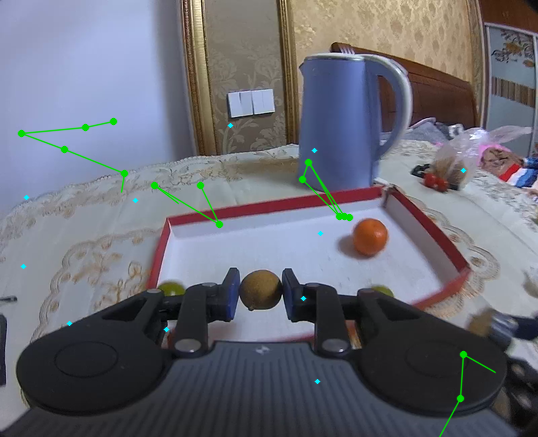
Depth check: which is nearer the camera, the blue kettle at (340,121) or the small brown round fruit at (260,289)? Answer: The small brown round fruit
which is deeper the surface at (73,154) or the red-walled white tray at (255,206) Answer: The surface at (73,154)
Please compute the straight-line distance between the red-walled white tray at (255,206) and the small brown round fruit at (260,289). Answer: 19.9 centimeters
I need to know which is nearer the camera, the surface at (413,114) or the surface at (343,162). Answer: The surface at (343,162)
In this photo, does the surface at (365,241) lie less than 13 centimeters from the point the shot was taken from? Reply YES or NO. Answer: NO
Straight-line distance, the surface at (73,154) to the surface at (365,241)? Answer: 94.1 centimeters
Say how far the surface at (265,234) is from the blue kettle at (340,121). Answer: 20.6 centimeters
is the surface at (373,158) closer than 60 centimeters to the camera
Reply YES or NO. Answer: YES
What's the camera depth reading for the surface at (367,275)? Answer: 24.4 centimeters
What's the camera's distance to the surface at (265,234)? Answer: 31.4 centimeters
